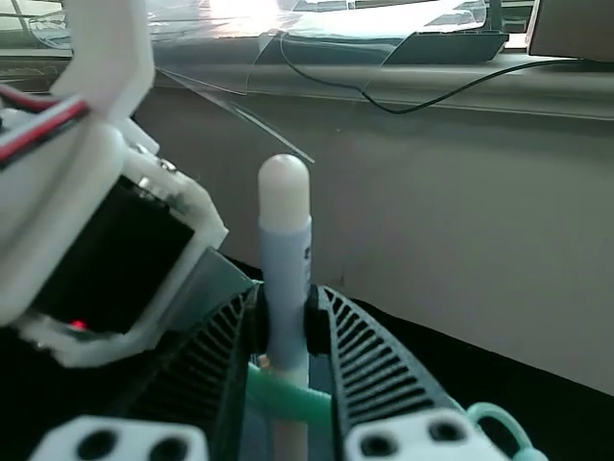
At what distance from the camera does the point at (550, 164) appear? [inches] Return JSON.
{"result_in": 13.9}
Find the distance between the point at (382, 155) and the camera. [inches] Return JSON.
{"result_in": 17.5}
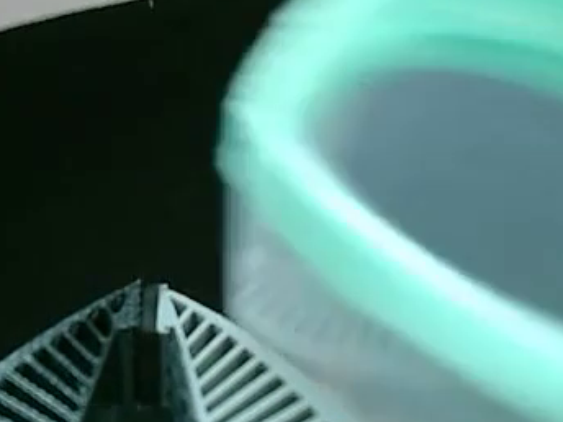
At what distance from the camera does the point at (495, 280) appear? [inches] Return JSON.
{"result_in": 11.9}
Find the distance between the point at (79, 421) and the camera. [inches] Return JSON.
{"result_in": 3.9}
